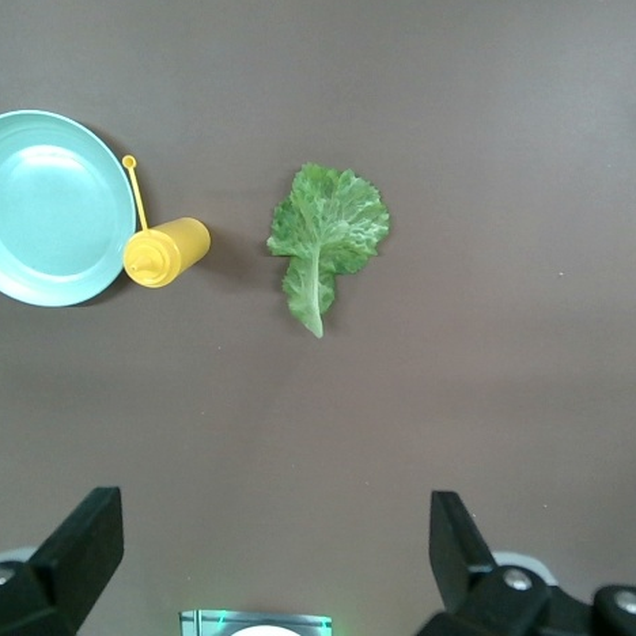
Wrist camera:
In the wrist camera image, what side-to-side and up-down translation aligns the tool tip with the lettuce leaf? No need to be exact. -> Right: 3 cm and up: 9 cm.
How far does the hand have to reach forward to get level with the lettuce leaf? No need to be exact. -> 39 cm.
